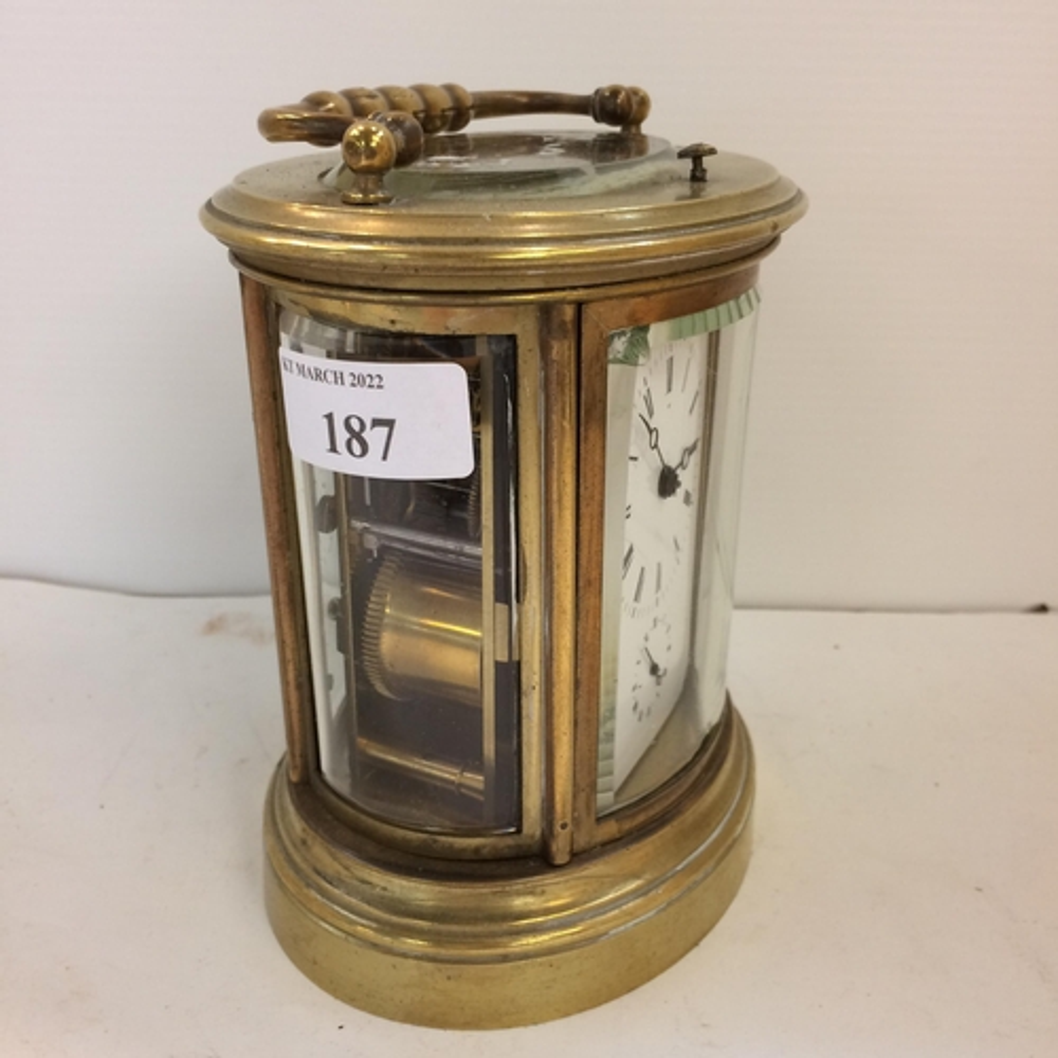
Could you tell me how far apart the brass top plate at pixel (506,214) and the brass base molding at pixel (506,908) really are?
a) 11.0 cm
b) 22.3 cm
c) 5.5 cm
a

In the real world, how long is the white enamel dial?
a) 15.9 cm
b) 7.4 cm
b

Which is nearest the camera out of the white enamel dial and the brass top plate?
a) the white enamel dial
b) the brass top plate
b

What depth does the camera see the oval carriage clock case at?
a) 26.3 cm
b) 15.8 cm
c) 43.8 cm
a

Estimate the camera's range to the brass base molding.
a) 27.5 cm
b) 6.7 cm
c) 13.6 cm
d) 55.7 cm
a

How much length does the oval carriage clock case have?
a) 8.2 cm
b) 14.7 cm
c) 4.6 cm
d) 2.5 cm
b

